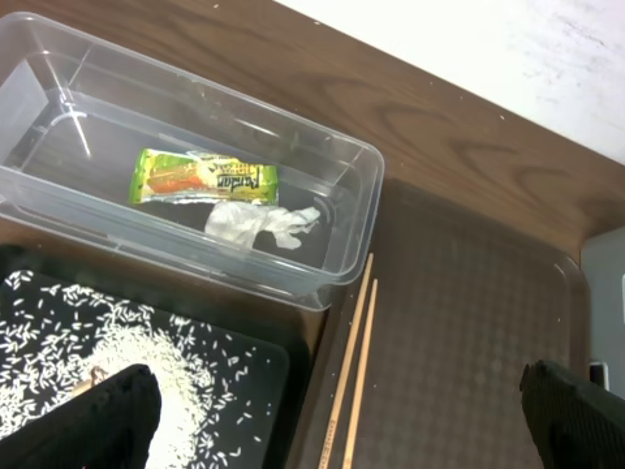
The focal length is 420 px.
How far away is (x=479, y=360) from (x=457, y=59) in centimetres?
37.9

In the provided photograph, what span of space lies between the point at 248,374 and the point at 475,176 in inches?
14.27

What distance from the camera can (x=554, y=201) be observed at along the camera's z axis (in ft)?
1.787

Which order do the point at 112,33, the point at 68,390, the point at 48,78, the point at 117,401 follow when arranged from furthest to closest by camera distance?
the point at 112,33, the point at 48,78, the point at 68,390, the point at 117,401

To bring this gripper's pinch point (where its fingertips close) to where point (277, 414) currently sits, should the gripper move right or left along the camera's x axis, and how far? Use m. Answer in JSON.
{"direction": "left", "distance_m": 0.035}

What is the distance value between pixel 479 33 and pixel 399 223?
258 millimetres

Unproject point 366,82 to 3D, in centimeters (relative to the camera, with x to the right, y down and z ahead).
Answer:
(7.0, -19.5, 53.9)

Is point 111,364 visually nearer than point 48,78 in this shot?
Yes

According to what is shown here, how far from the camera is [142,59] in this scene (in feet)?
1.154

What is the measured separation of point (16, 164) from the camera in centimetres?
39.4

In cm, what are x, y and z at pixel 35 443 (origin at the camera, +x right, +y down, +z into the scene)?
(-4.5, 3.4, 7.1)

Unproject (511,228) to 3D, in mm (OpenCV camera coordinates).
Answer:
(243, -7, 504)

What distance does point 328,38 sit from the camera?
55.1 cm

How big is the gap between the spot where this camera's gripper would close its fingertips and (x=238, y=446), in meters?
0.304

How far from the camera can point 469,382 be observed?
42.3 cm

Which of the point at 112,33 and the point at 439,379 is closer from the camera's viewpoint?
the point at 439,379

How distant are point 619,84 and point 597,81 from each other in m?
0.025

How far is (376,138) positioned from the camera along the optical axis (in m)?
0.510

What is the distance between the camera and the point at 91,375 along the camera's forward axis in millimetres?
349

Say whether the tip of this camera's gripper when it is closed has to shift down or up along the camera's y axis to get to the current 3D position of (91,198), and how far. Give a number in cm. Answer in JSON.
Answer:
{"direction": "up", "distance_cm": 5.9}

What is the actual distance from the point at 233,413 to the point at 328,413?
0.083 m

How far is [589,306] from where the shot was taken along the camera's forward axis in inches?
18.90

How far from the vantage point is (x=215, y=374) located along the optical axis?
37.0cm

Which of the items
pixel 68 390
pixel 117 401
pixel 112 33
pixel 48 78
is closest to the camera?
pixel 117 401

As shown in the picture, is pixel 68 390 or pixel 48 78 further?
pixel 48 78

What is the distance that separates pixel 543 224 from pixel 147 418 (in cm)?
54.5

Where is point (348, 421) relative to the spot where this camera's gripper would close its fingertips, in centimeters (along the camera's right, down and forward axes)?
(2.8, 13.5, 28.5)
